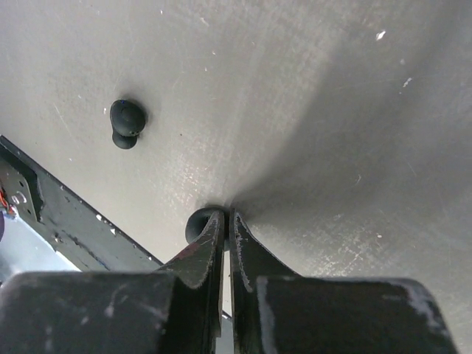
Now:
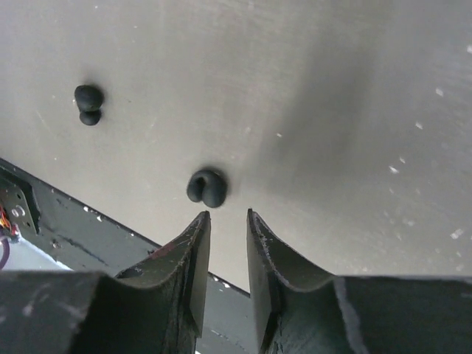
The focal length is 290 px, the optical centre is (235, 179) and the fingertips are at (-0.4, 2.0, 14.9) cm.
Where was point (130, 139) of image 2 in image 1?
[166, 170]
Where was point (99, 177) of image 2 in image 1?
[121, 194]
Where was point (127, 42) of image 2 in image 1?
[197, 67]
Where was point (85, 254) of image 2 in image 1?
[90, 257]
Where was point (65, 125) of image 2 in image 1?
[88, 131]
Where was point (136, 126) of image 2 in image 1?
[179, 160]
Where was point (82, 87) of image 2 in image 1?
[123, 106]
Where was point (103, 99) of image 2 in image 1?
[146, 121]
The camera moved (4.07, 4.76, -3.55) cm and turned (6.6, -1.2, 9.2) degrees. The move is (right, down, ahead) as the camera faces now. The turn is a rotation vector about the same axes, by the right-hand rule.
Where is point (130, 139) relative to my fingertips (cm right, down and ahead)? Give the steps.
Match in image 1: (166, 170)
Lens distortion: small
With the camera's turn undone = (166, 170) rotated by (-6.6, 1.2, -9.2) degrees = (174, 214)
Parallax in y = 214 − 139 = 75 px
Pixels from centre = 214 − 179 = 35 px
Depth = (focal length × move down − pixels from centre × move ahead) / parallax = (290 × 4.76 − 35 × (-3.55)) / 75 = (1380.4 − (-124.25)) / 75 = 1504.65 / 75 = 20.1 cm
Right of the camera = (x − centre x) × depth / focal length = (130 − 235) × 20.1 / 290 = -7.3 cm
Down from the camera = (y − centre y) × depth / focal length = (139 − 179) × 20.1 / 290 = -2.8 cm
From the fingertips = (right, down, depth) − fingertips = (-7.3, -2.8, 20.1) − (-0.4, 2.0, 14.9) = (-6.9, -4.8, 5.2) cm
Between the fingers? no
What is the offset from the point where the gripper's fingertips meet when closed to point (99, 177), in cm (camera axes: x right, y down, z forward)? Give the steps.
Match in image 1: (121, 194)
Lens distortion: small
With the camera's turn undone = (121, 194) rotated by (-6.6, 1.2, -9.2) degrees = (133, 245)
Parallax in y = 245 − 177 = 68 px
Pixels from centre = 245 − 179 = 66 px
Depth = (focal length × move down − pixels from centre × move ahead) / parallax = (290 × 4.76 − 66 × (-3.55)) / 68 = (1380.4 − (-234.3)) / 68 = 1614.7 / 68 = 23.7 cm
Right of the camera ≈ -11.3 cm
Down from the camera ≈ -0.2 cm
From the fingertips = (right, down, depth) − fingertips = (-11.3, -0.2, 23.7) − (-0.4, 2.0, 14.9) = (-10.9, -2.2, 8.8) cm
Between the fingers? no
